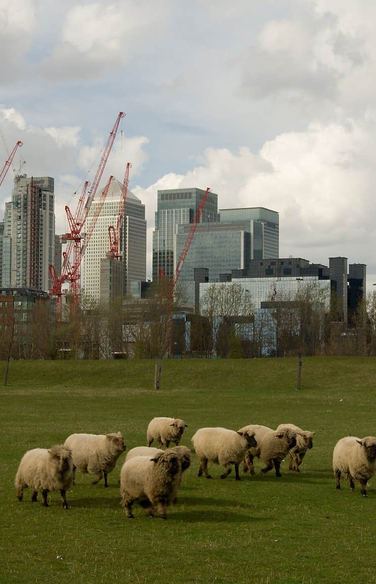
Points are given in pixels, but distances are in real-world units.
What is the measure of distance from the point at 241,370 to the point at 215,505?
58.6m

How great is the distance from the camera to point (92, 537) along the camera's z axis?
560 inches

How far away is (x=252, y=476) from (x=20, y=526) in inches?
363

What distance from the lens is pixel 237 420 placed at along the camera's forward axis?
39124 mm

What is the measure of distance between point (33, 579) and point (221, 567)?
10.4ft

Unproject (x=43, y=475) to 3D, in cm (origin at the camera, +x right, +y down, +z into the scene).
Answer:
(-345, 439, 1707)

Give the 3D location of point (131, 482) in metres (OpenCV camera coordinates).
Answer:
(-1.28, 4.29, 16.16)

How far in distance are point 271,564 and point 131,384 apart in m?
60.9

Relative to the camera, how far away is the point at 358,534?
15.0m

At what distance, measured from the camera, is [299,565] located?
12536mm

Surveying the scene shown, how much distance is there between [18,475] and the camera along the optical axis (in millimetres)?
17798

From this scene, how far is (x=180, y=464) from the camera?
1605cm

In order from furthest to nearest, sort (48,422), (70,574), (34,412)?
(34,412), (48,422), (70,574)

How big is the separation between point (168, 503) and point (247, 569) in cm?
427

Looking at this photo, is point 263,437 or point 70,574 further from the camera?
point 263,437

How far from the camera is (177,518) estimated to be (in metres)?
16.2

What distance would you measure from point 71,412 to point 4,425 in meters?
8.63

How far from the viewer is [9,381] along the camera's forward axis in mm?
74803

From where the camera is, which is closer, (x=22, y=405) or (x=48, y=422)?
(x=48, y=422)

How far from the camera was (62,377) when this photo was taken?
76105 millimetres

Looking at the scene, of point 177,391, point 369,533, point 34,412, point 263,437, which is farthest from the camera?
point 177,391

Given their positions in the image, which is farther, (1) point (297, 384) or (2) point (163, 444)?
(1) point (297, 384)

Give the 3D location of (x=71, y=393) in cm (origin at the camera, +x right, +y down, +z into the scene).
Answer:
(-1008, 881, 6242)
